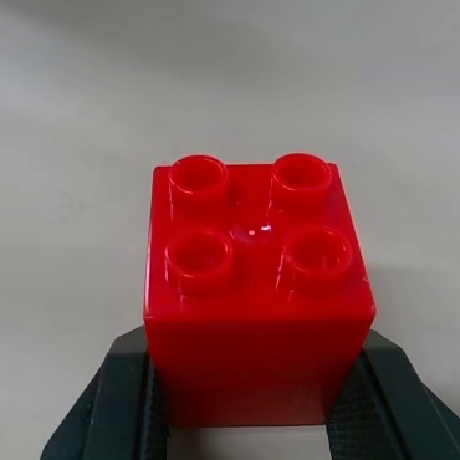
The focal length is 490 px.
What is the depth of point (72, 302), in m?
0.113
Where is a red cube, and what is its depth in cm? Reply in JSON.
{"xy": [260, 306], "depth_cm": 6.7}
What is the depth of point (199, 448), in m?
0.092
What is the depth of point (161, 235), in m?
0.077
